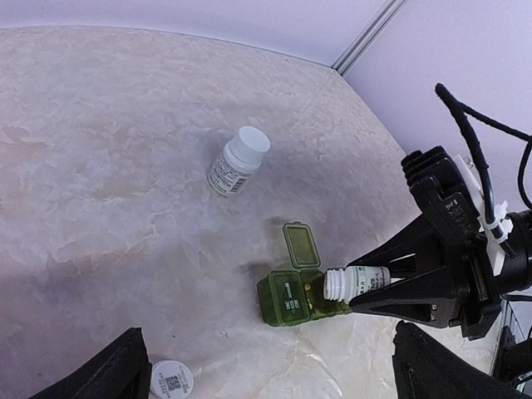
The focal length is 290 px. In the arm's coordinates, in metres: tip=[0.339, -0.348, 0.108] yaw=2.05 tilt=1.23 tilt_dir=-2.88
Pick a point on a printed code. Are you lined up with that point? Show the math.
Printed code: at (172, 381)
Where the gripper would land if lowered straight down: (190, 371)
Offset right in the image ≈ -0.014 m
Offset up in the image ≈ -0.010 m
Image right, in the arm's axes = (cos(yaw), sin(yaw)) = (cos(2.05), sin(2.05)) = (-0.461, 0.887)
Image up, in the arm's axes = (-sin(yaw), cos(yaw)) = (-0.887, -0.461)
Move = offset right × image right + offset up × image up = -0.014 × (-0.461, 0.887) + (-0.010) × (-0.887, -0.461) = (0.015, -0.008) m
New position = tip + move = (0.339, -0.348) + (0.015, -0.008) = (0.354, -0.356) m
Length of the move = √(0.015² + (-0.008)²) = 0.017 m
Lined up (within 0.02 m)? 0.017 < 0.02, so yes
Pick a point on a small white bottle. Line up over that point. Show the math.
Small white bottle: at (238, 161)
Where the gripper would land if lowered straight down: (190, 371)
Offset right in the image ≈ 0.006 m
Offset up in the image ≈ 0.150 m
Image right, in the arm's axes = (cos(yaw), sin(yaw)) = (cos(2.05), sin(2.05)) = (-0.461, 0.887)
Image up, in the arm's axes = (-sin(yaw), cos(yaw)) = (-0.887, -0.461)
Move = offset right × image right + offset up × image up = 0.006 × (-0.461, 0.887) + 0.150 × (-0.887, -0.461) = (-0.136, -0.064) m
New position = tip + move = (0.339, -0.348) + (-0.136, -0.064) = (0.203, -0.412) m
Length of the move = √((-0.136)² + (-0.064)²) = 0.150 m
Already lined up (within 0.02 m)? 0.150 ≥ 0.02, so no
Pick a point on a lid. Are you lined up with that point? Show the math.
Lid: at (298, 234)
Where the gripper would land if lowered straight down: (190, 371)
Offset right in the image ≈ 0.073 m
Offset up in the image ≈ 0.115 m
Image right, in the arm's axes = (cos(yaw), sin(yaw)) = (cos(2.05), sin(2.05)) = (-0.461, 0.887)
Image up, in the arm's axes = (-sin(yaw), cos(yaw)) = (-0.887, -0.461)
Move = offset right × image right + offset up × image up = 0.073 × (-0.461, 0.887) + 0.115 × (-0.887, -0.461) = (-0.136, 0.012) m
New position = tip + move = (0.339, -0.348) + (-0.136, 0.012) = (0.203, -0.336) m
Length of the move = √((-0.136)² + 0.012²) = 0.137 m
Lined up (within 0.02 m)? 0.137 ≥ 0.02, so no
